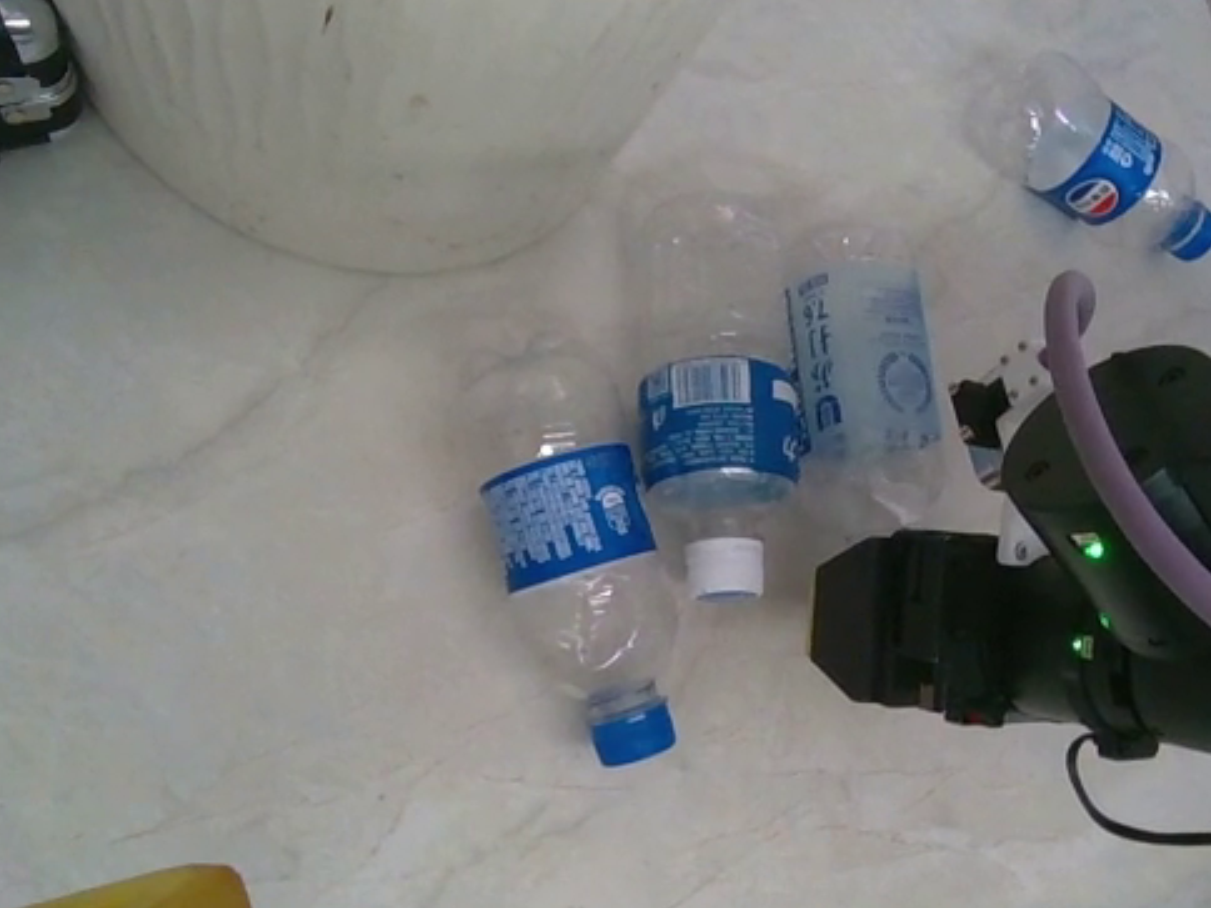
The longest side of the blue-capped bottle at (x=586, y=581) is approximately 0.153 meters.
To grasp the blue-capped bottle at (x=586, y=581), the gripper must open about 0.053 meters.
